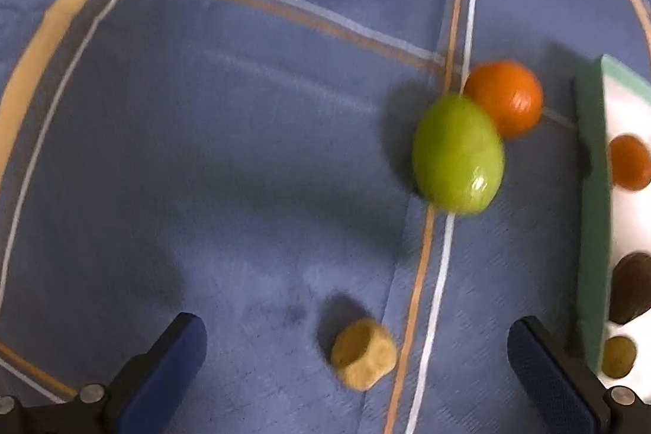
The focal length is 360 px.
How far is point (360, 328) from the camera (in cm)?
12.5
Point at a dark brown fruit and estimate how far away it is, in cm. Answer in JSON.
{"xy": [638, 275], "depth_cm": 14.3}
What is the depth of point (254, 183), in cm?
13.9
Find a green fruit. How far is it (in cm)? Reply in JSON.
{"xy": [458, 147], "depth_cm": 12.8}
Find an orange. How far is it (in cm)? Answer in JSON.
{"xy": [507, 90], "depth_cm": 13.9}
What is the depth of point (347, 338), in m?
0.125
